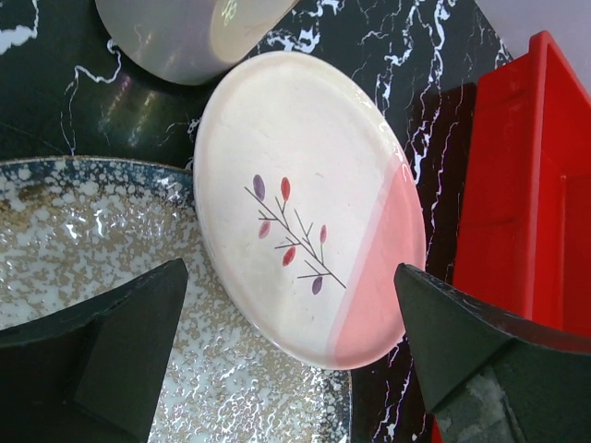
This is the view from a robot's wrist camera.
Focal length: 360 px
**Question:** how far do I still have to push forward to be even with the speckled plate at [89, 223]
Roughly is fine.
**Answer:** 27 millimetres from the fingertips.

**Question:** How far ahead of the fingertips is the mauve cup, measured along the gripper's pointing direction? Roughly is fine.
**Answer:** It's 92 millimetres.

**Question:** How far left or right of the fingertips is the pink-cream plate at [310, 214]? Roughly is fine.
**Answer:** It's 10 millimetres right.

**Question:** Sideways adjustment for the mauve cup? Roughly is fine.
**Answer:** Something like 51 millimetres left.

